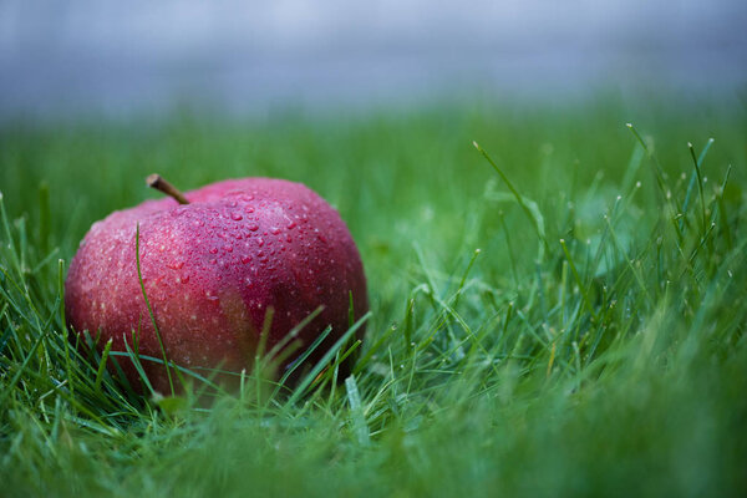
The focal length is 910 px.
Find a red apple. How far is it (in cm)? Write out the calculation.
Pixel: (217, 275)
Opposite edges: (65, 298), (359, 255)
Size in pixels = sqrt((359 - 65)^2 + (298 - 255)^2) = 297 px
Actual size: about 7.8 cm
Depth = focal length * actual size / size in pixels = 910 * 7.8 / 297 = 23.9 cm
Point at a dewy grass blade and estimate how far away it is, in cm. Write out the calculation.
Pixel: (151, 310)
Opposite edges: (136, 225), (173, 395)
Size in pixels = sqrt((173 - 136)^2 + (395 - 225)^2) = 174 px
Actual size: about 4.4 cm
Depth = focal length * actual size / size in pixels = 910 * 4.4 / 174 = 23.0 cm
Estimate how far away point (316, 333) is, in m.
0.244
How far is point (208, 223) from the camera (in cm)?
24.0
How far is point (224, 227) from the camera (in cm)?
24.0
